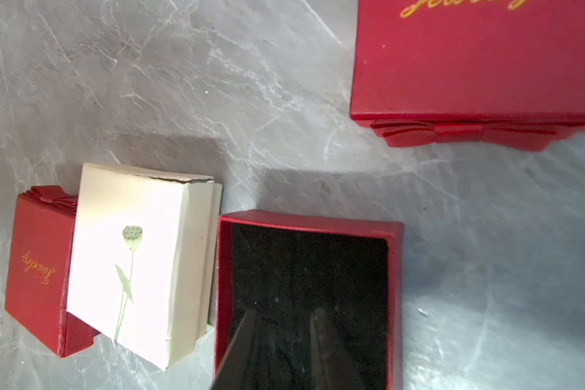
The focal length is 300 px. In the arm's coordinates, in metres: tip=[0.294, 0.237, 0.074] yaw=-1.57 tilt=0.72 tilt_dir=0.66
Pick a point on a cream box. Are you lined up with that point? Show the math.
Cream box: at (146, 214)
Going straight down, the gripper lands at: (330, 287)
Gap right in the image ≈ -0.097 m
Gap up in the image ≈ 0.025 m
Image right, in the arm's axes = (cos(yaw), sin(yaw)) = (cos(-1.57), sin(-1.57)) = (0.001, -1.000)
Image up, in the arm's axes = (-sin(yaw), cos(yaw)) = (1.000, 0.001)
Move = gap right × image right + gap up × image up = -0.097 × (0.001, -1.000) + 0.025 × (1.000, 0.001) = (0.025, 0.097) m
New position = tip + move = (0.294, 0.237) + (0.025, 0.097) = (0.319, 0.334) m
Distance to move = √(0.025² + 0.097²) = 0.100 m
Lined up (within 0.02 m)? 0.100 ≥ 0.02, so no
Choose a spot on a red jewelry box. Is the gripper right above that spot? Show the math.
Red jewelry box: at (38, 278)
Going straight down, the gripper lands at: (330, 287)
Gap right in the image ≈ -0.208 m
Gap up in the image ≈ -0.023 m, after correcting for the viewing angle (in raw pixels, the point is above the landing spot)
Image right, in the arm's axes = (cos(yaw), sin(yaw)) = (cos(-1.57), sin(-1.57)) = (0.001, -1.000)
Image up, in the arm's axes = (-sin(yaw), cos(yaw)) = (1.000, 0.001)
Move = gap right × image right + gap up × image up = -0.208 × (0.001, -1.000) + (-0.023) × (1.000, 0.001) = (-0.023, 0.208) m
New position = tip + move = (0.294, 0.237) + (-0.023, 0.208) = (0.271, 0.445) m
Distance to move = √((-0.023)² + 0.208²) = 0.209 m
Lined up (within 0.02 m)? 0.209 ≥ 0.02, so no
